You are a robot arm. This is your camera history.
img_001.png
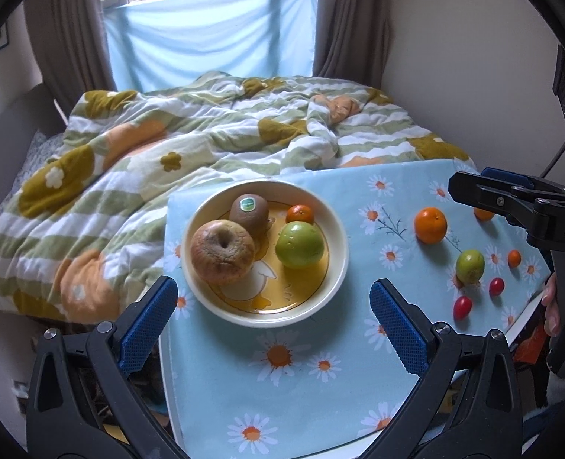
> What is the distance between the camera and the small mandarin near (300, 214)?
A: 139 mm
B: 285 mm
B
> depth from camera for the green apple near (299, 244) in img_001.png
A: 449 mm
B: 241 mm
B
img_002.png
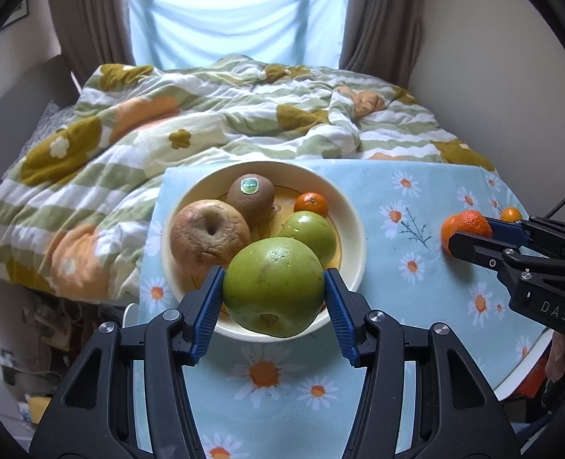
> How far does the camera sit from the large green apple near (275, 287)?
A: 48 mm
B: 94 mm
B
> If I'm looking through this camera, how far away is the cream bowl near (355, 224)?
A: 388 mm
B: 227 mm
B
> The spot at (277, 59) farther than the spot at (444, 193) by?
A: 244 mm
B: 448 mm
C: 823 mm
C
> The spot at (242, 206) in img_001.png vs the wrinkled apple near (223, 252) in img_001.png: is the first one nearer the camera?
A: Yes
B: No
B
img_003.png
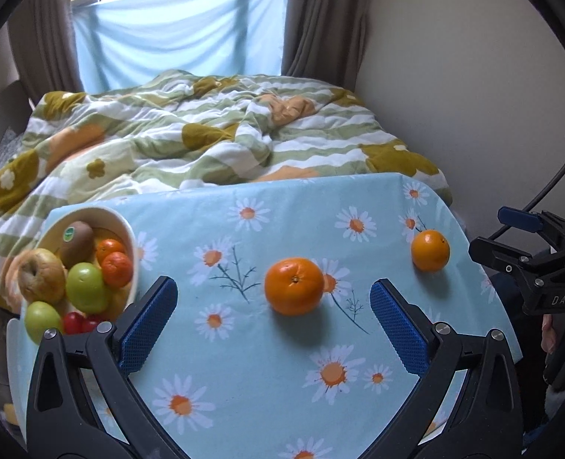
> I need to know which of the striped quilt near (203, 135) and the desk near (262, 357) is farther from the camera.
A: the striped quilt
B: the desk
A
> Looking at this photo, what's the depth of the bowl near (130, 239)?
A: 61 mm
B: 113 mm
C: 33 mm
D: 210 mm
D
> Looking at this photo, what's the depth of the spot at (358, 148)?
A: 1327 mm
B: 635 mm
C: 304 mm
B
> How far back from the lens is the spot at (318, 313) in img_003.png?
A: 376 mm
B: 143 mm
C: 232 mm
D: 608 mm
C
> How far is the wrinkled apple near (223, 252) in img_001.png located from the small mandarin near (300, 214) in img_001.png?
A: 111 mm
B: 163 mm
A
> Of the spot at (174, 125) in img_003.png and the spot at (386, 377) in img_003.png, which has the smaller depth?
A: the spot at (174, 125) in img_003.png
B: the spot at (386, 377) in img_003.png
B
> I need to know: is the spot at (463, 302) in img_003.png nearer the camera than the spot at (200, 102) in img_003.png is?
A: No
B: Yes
B
